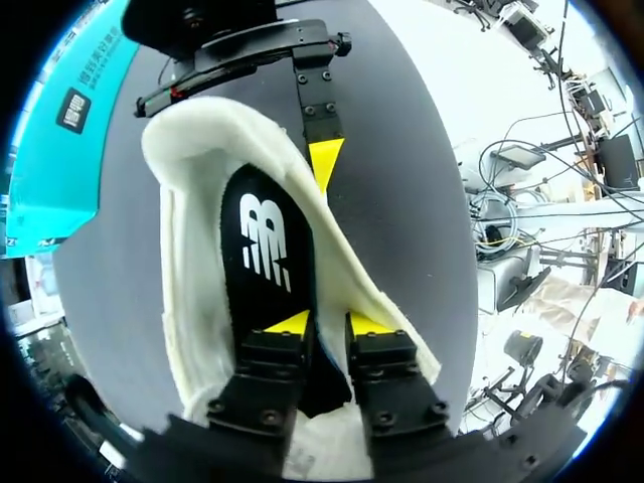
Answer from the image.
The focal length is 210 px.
- Which is farther from the spot the photo was taken from, pixel [240, 245] or pixel [432, 121]?
= pixel [432, 121]
- Tell me the distance from the camera to pixel [386, 123]. Answer in centimetres. A rough figure will do.
= 17
- the depth at pixel [262, 371]? Answer in centimetres. A rough figure will do.
= 7
- Depth of pixel [437, 264] from the viewer? Answer in centimetres. A rough figure will do.
= 17
- Which is nearer in depth, the insole at pixel [264, 236] or pixel [416, 188]?
= insole at pixel [264, 236]
